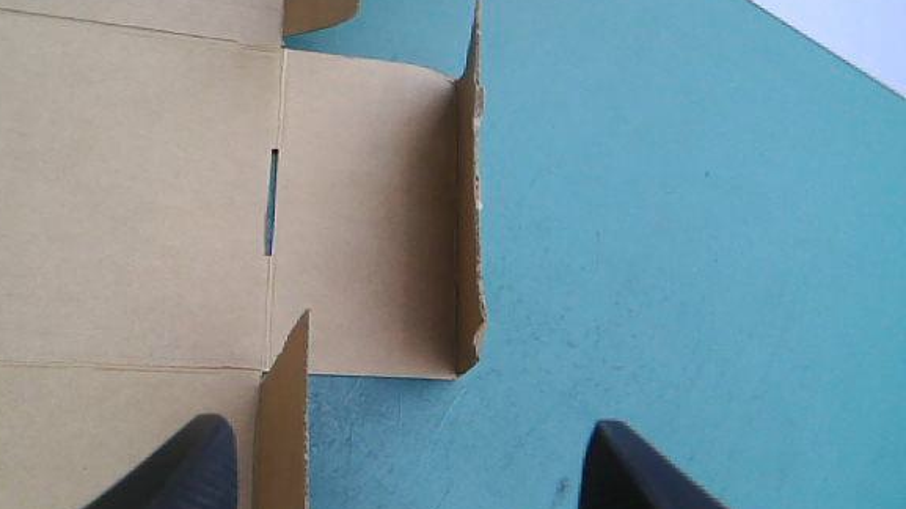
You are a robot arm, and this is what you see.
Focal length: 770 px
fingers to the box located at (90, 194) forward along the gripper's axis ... 0.28 meters
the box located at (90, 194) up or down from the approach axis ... Down
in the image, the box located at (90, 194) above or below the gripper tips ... Above
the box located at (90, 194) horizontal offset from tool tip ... Left by 0.16 meters
